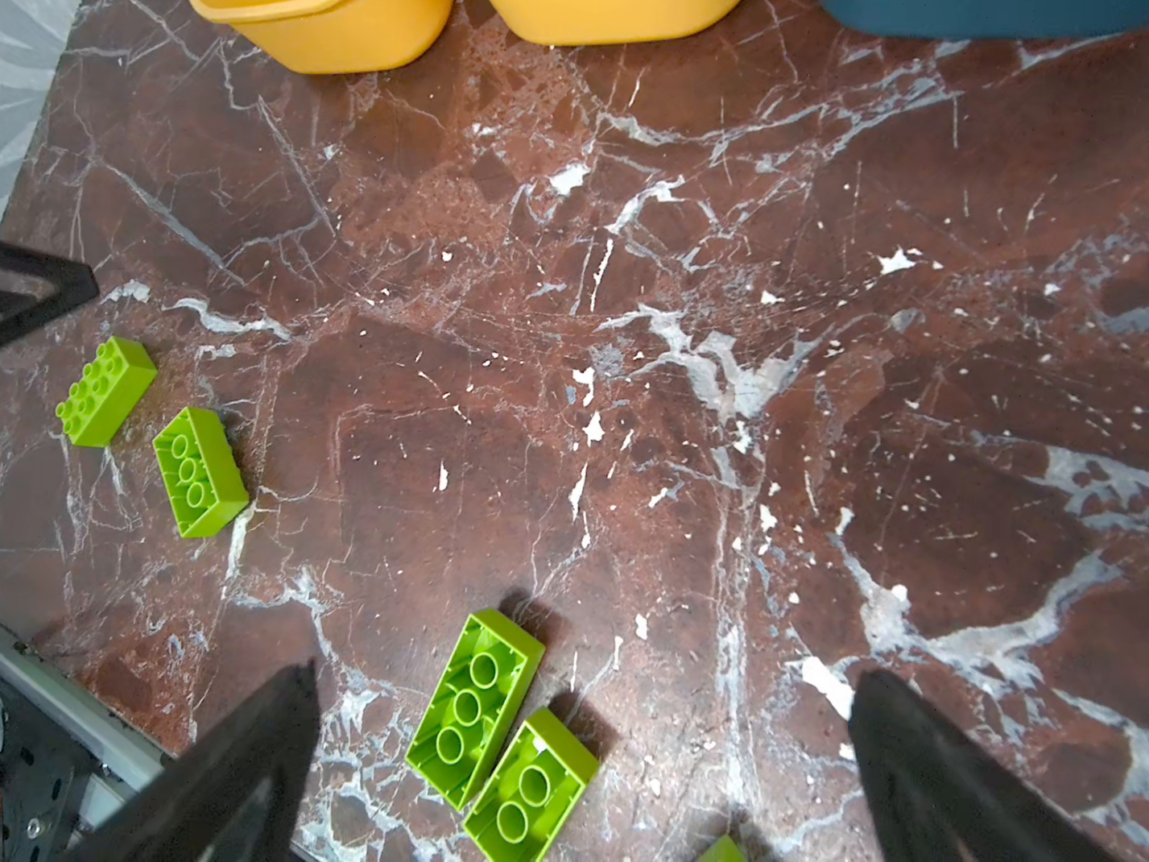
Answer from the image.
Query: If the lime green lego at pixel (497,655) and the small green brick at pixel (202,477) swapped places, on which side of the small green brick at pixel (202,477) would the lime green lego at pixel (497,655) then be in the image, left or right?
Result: left
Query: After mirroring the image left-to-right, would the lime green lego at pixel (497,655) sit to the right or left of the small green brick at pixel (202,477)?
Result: left
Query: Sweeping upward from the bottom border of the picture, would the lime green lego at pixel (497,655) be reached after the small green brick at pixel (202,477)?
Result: no
